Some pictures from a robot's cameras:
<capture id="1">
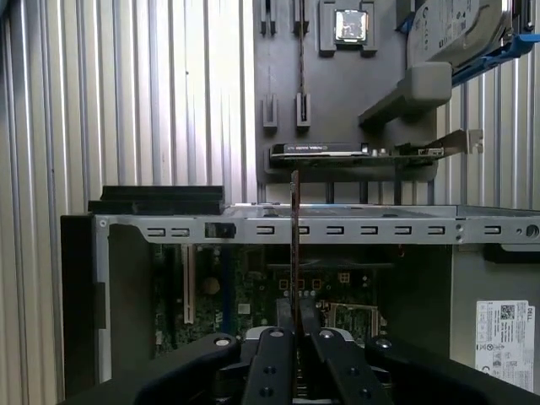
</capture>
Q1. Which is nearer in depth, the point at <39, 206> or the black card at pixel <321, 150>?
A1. the black card at pixel <321, 150>

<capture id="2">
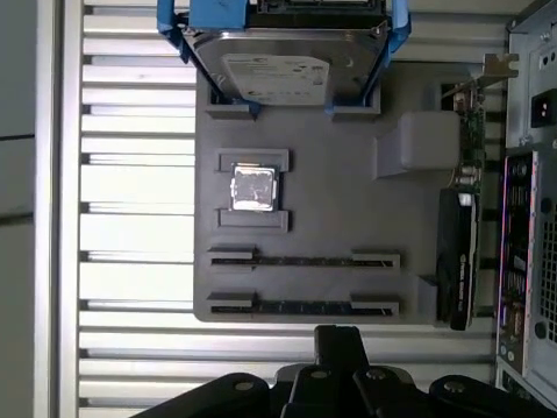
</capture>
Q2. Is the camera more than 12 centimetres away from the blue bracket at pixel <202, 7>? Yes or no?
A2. yes

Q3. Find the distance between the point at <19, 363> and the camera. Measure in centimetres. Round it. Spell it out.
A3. one hundred twenty centimetres

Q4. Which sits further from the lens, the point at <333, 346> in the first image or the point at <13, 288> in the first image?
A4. the point at <13, 288> in the first image

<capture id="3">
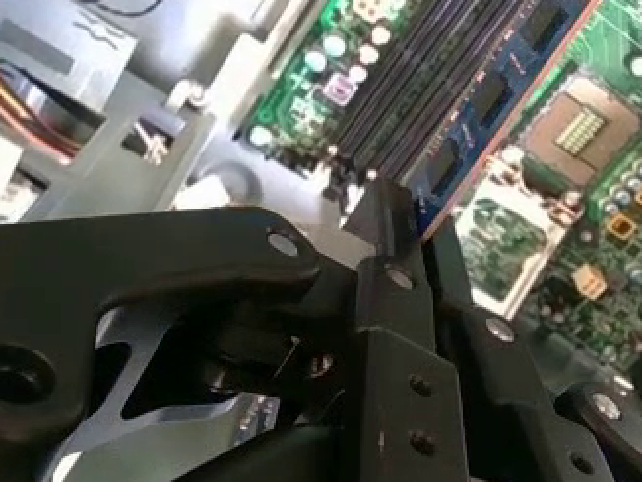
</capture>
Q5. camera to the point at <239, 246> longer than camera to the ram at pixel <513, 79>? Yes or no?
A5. no

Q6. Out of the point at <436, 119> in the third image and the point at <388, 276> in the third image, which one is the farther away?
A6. the point at <436, 119> in the third image

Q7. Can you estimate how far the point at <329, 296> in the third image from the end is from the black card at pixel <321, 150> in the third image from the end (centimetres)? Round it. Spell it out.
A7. seventeen centimetres

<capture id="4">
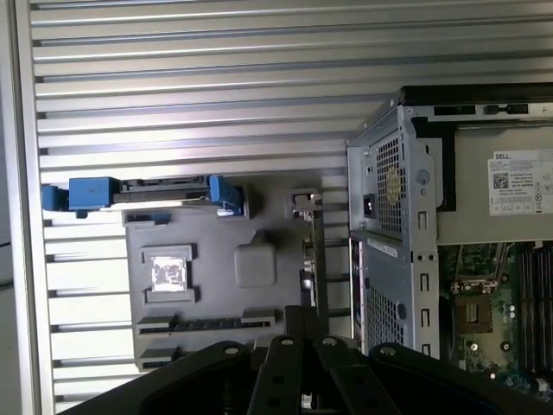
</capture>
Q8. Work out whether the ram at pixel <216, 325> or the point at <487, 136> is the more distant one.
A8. the ram at pixel <216, 325>

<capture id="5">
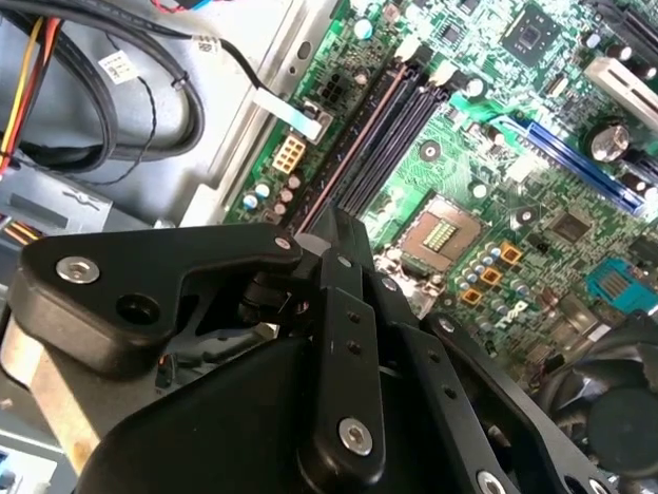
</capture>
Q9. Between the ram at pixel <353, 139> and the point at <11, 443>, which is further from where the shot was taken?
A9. the ram at pixel <353, 139>

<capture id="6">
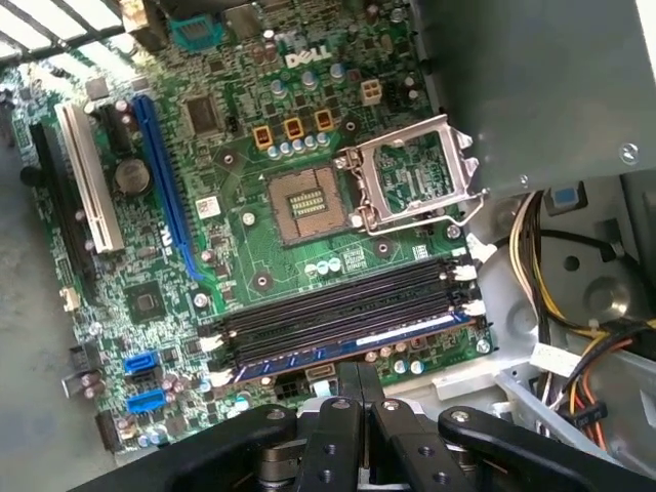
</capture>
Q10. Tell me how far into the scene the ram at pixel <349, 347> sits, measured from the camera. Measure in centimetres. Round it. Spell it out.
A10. twenty-two centimetres

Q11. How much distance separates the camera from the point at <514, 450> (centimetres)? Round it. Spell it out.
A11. nine centimetres

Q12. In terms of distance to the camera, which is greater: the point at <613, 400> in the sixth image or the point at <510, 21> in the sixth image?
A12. the point at <613, 400> in the sixth image

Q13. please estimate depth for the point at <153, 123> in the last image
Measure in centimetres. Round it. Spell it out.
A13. twenty-three centimetres

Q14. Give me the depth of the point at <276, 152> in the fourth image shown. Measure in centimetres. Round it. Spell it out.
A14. thirty-eight centimetres

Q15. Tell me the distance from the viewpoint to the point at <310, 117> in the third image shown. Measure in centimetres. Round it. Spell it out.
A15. thirty-three centimetres

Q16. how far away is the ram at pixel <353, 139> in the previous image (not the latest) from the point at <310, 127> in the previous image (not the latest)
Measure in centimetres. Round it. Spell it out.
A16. two centimetres

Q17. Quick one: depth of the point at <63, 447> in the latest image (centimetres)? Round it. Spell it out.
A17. twenty-two centimetres

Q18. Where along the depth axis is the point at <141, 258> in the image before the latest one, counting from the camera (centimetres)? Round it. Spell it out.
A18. eight centimetres

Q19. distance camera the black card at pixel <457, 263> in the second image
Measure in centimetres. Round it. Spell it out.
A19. twenty-nine centimetres

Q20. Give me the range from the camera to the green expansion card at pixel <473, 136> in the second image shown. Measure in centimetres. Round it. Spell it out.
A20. twenty-nine centimetres

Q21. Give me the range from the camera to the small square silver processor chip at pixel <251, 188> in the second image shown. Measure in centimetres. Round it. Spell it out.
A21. thirty-five centimetres

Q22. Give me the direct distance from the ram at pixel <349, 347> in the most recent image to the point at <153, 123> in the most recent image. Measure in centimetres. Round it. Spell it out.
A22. seventeen centimetres

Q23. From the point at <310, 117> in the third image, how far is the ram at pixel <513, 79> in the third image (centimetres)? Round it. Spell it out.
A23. nineteen centimetres

